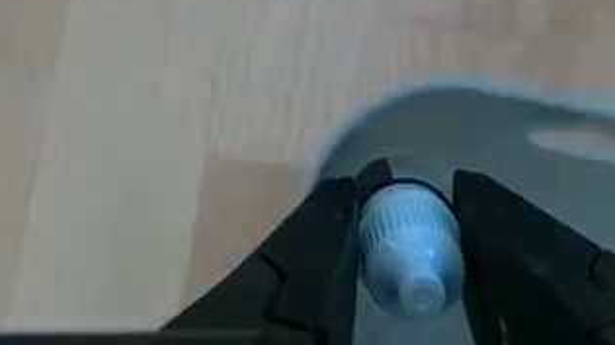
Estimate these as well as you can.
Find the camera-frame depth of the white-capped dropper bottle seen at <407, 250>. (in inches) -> 3.2 in
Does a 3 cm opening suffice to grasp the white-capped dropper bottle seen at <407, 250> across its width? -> yes
